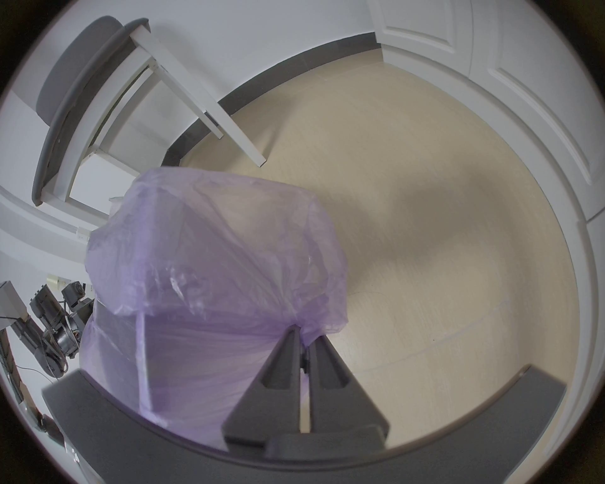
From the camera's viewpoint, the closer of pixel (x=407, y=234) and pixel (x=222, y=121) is pixel (x=407, y=234).
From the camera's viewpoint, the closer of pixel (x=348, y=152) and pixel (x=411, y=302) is pixel (x=411, y=302).
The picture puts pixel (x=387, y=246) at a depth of 238 mm.
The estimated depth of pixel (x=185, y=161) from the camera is 670 mm.
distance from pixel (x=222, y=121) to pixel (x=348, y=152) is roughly 276 mm
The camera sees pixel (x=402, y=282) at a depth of 215 mm.
